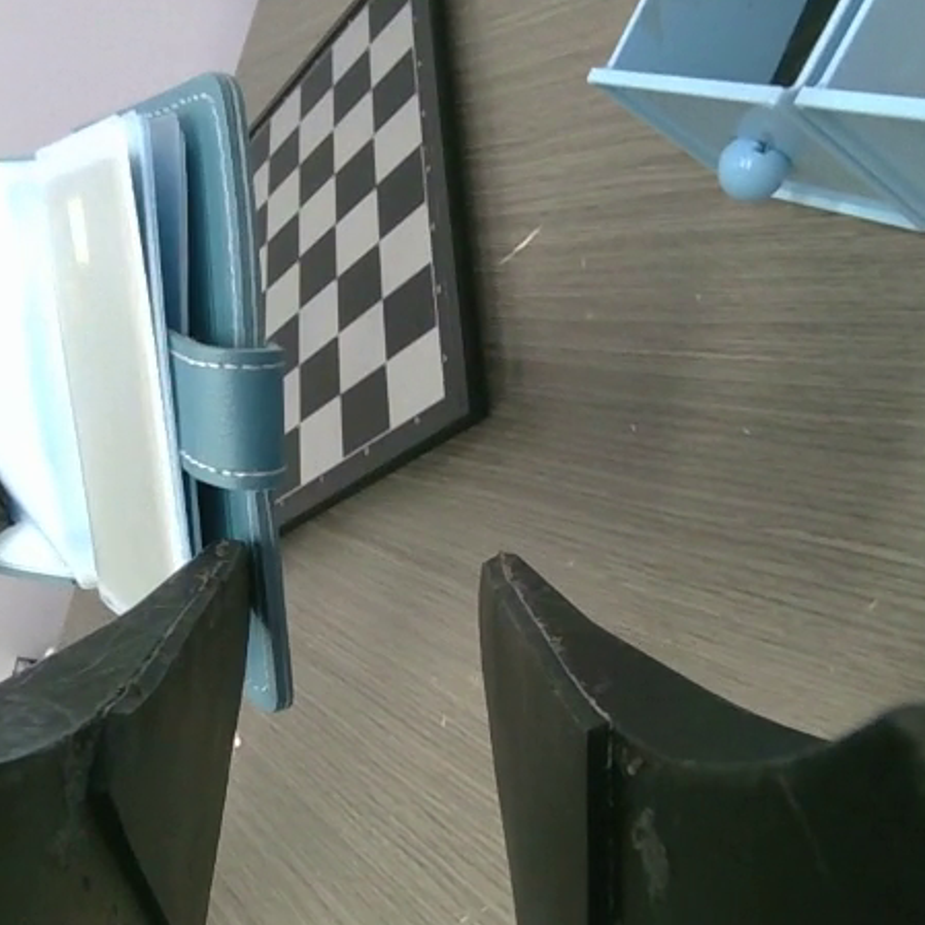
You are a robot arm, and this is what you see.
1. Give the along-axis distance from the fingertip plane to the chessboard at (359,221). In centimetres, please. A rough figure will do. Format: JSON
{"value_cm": 31}
